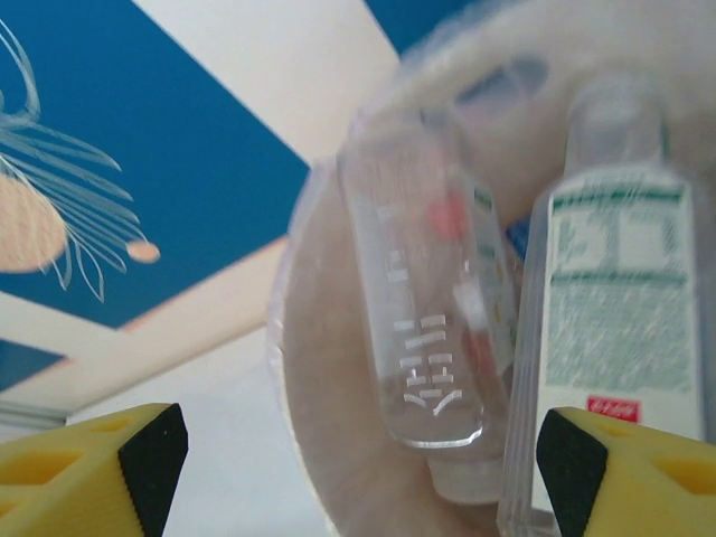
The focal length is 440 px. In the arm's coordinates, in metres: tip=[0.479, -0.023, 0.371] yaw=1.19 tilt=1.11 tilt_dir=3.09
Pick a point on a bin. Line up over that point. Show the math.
Bin: at (308, 382)
Spot straight below the gripper: (502, 473)
Gap right in the picture ~ -0.071 m
Gap up in the picture ~ 0.038 m
Picture right, in the arm's axes = (cos(yaw), sin(yaw)) = (cos(1.19), sin(1.19)) = (0.372, 0.928)
Picture up, in the arm's axes = (-sin(yaw), cos(yaw)) = (-0.928, 0.372)
Move = gap right * picture right + gap up * picture up = -0.071 * (0.372, 0.928) + 0.038 * (-0.928, 0.372) = (-0.062, -0.052) m
Goal = tip + move = (0.479, -0.023) + (-0.062, -0.052) = (0.417, -0.075) m
Distance to move = sqrt((-0.062)**2 + (-0.052)**2) = 0.081 m
Lined up already (within 0.02 m)? 0.081 >= 0.02, so no
